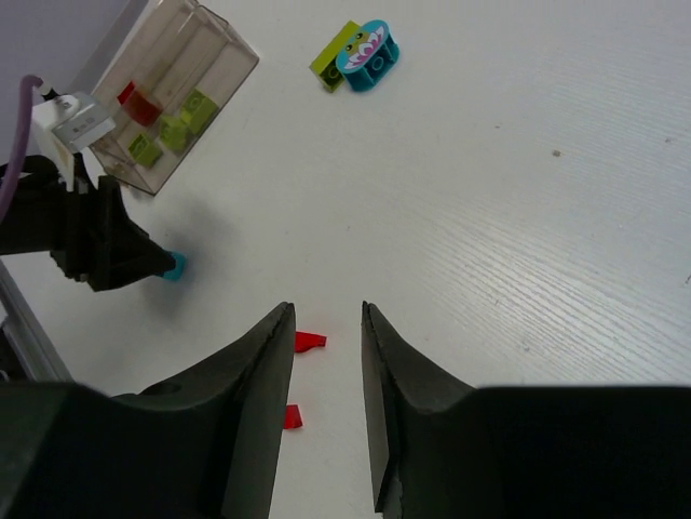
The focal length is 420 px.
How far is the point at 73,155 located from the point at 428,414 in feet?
1.27

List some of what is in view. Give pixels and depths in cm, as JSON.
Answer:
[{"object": "red brick", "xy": [138, 102], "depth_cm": 55.2}]

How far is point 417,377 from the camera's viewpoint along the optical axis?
0.275 feet

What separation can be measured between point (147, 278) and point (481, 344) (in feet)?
1.31

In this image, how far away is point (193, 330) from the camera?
46.0 cm

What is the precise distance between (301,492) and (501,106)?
0.37 m

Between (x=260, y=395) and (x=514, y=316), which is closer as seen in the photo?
(x=260, y=395)

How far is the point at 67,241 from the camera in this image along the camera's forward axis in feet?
1.15

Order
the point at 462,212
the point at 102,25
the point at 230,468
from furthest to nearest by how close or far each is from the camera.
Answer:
1. the point at 102,25
2. the point at 462,212
3. the point at 230,468

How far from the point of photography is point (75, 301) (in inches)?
22.51

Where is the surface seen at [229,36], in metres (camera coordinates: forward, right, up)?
(0.554, -0.154, 0.303)

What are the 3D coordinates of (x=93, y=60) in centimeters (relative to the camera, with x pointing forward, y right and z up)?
(71.3, -43.0, 35.1)

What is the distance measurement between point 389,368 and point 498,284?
26.5 cm

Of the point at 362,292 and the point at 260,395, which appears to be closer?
the point at 260,395

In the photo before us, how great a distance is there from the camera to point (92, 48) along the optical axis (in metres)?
0.71

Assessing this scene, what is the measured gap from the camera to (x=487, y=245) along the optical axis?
342mm

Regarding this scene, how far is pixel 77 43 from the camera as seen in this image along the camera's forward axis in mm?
689

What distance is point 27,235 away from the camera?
0.34 metres
